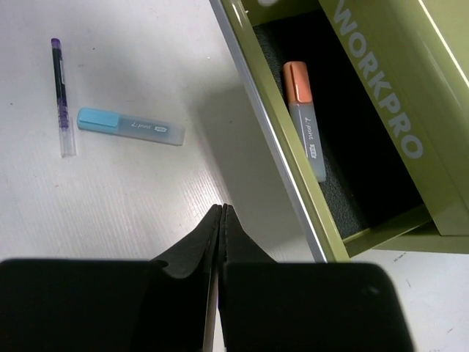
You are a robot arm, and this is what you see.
Exercise: find the lateral displacement from the fingertips to the blue marker at column 95, row 120. [mm] Use a full sentence.
Answer: Seen from the wrist camera, the blue marker at column 95, row 120 is offset from the fingertips by 146mm to the left.
Which way to the pen at column 66, row 126 from the tool tip, left or right? Use a full sentence.
Answer: Compared with the jaws, the pen at column 66, row 126 is off to the left.
In the approach direction, what's the distance between the fingertips and the blue marker at column 95, row 120 (mm)? Use a full sentence.
Answer: The fingertips would draw even with the blue marker at column 95, row 120 after a forward move of 164mm.
